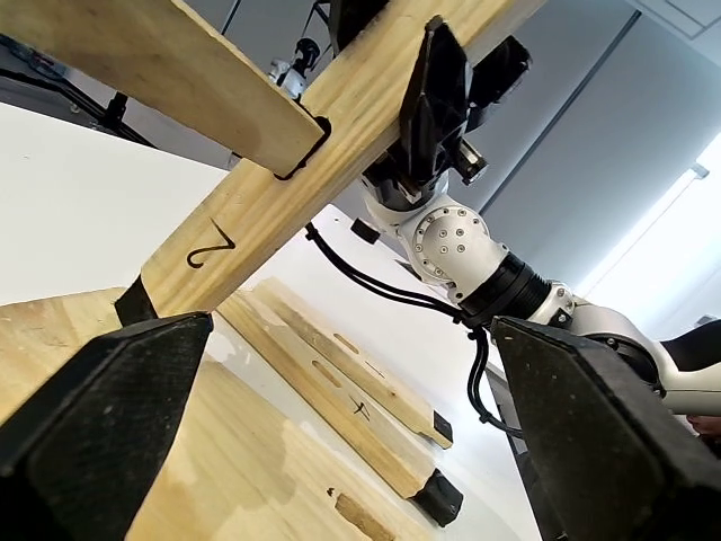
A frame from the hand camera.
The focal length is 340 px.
(1) Give me the range from the camera to pixel (628, 356). [cm]
Solution: about 23.9 cm
(2) Can you tell how far pixel (195, 440) is from the camera? [cm]
Solution: about 16.0 cm
(3) What distance is there between pixel (521, 298) and pixel (133, 431)? [cm]
Solution: about 26.2 cm
(4) Looking at this photo, what's the depth of pixel (514, 457)? [cm]
Solution: about 42.1 cm
